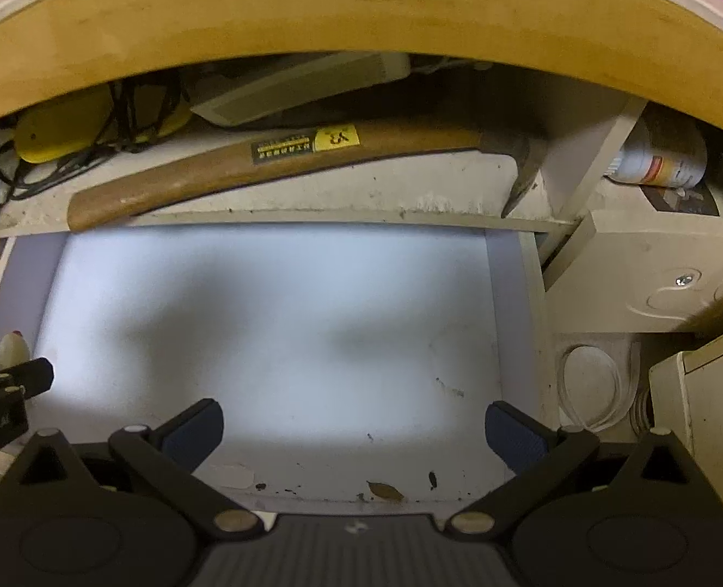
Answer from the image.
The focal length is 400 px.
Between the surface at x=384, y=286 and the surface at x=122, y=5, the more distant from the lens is the surface at x=384, y=286.
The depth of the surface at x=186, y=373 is 29 cm.
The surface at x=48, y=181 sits 25 cm from the camera.
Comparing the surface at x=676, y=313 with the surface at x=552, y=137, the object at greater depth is the surface at x=676, y=313.
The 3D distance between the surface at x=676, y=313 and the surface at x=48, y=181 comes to 56 cm.
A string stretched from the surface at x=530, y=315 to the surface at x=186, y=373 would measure 25 cm.
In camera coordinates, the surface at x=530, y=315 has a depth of 24 cm.
